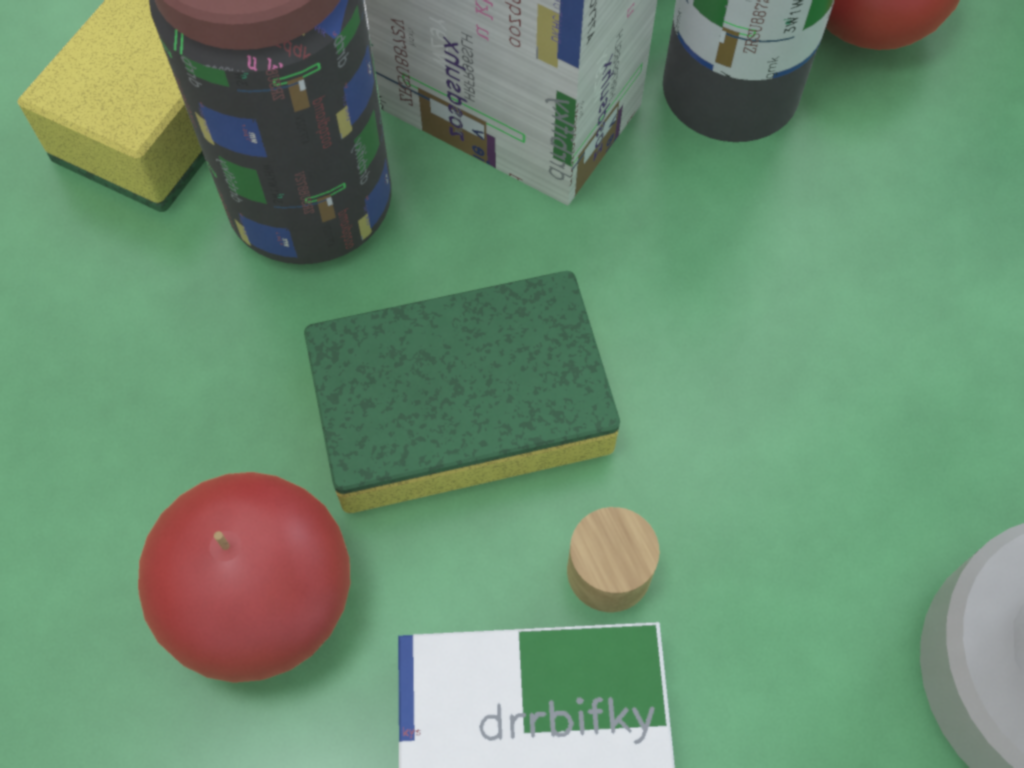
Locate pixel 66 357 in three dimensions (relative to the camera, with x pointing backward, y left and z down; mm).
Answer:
(-460, 172, -10)

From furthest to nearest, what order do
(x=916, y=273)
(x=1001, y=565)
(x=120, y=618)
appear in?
(x=916, y=273)
(x=120, y=618)
(x=1001, y=565)

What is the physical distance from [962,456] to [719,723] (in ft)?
0.453

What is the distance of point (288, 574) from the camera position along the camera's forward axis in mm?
364

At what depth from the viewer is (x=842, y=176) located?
498 mm

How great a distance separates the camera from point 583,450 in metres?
0.431

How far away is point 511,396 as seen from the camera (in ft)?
1.392

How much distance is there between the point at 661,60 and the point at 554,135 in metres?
0.098

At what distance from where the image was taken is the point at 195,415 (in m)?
0.450

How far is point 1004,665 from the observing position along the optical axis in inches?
14.76

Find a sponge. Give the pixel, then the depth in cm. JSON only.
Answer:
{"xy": [460, 391], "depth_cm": 42.5}

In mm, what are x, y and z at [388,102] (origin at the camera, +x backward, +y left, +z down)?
(-504, 52, -119)

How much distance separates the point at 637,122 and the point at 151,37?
0.203m

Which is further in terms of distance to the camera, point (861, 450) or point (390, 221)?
point (390, 221)

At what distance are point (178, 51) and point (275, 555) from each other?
0.160 meters

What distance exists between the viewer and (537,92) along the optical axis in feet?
1.442

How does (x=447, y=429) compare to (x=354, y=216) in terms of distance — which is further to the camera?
(x=354, y=216)

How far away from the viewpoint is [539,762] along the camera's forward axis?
36.9 centimetres
